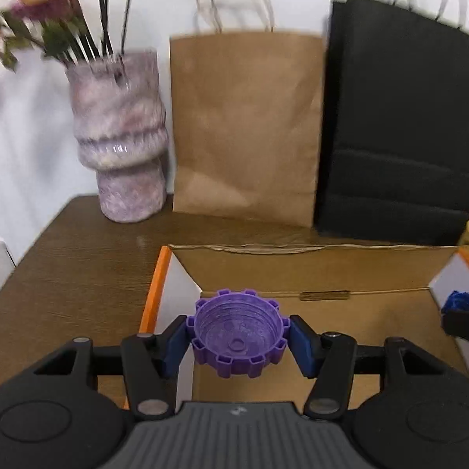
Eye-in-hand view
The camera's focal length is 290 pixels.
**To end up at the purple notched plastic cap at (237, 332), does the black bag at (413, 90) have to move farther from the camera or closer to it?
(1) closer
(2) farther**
1

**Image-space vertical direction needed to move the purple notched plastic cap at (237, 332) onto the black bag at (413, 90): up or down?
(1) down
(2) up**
2

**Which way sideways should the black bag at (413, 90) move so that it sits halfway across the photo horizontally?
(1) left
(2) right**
1

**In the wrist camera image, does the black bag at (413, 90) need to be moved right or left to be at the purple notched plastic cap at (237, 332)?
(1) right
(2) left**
2

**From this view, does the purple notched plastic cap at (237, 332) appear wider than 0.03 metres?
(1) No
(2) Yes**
2

